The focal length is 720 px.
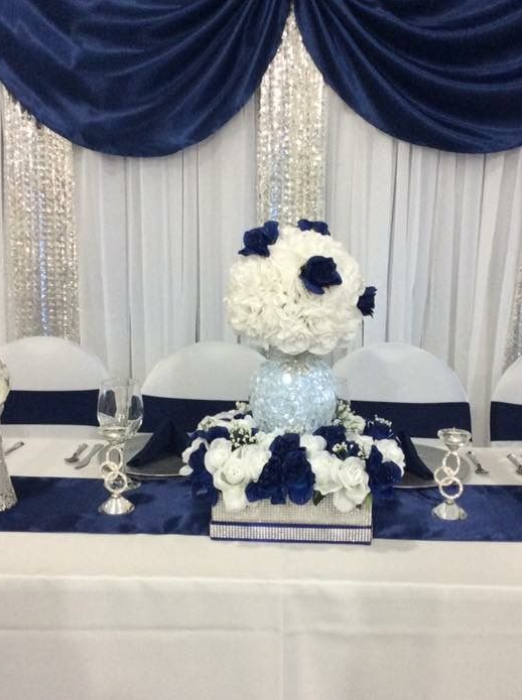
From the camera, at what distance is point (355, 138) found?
2670mm

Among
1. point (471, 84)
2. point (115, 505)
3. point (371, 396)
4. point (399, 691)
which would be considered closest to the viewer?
point (399, 691)

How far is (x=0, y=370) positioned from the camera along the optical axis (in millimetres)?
1272

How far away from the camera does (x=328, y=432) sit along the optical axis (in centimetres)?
120

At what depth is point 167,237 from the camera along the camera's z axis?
2.80m

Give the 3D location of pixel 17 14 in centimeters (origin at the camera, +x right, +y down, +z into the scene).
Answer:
(-82, -113, 256)

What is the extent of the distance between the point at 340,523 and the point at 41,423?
3.66 ft

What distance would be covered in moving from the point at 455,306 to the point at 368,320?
346 millimetres

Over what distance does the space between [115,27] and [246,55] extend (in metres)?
0.45

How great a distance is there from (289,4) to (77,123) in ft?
2.73

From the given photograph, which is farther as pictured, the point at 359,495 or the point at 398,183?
the point at 398,183

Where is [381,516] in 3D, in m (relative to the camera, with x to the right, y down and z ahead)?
(0.21, 0.29, 1.25)

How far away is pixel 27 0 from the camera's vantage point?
255 cm

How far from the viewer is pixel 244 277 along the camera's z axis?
120 centimetres

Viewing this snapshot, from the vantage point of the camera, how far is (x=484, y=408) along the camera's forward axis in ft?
9.31

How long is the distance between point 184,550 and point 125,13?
202 centimetres

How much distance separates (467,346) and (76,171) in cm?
163

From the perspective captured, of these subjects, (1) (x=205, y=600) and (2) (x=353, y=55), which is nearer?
(1) (x=205, y=600)

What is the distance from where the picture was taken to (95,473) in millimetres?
1464

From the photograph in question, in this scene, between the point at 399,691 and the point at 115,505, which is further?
the point at 115,505

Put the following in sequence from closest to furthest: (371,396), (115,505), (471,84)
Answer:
(115,505)
(371,396)
(471,84)

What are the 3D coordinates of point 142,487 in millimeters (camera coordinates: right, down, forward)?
(-228, 267, 1390)

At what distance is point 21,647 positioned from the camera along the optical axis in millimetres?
1064
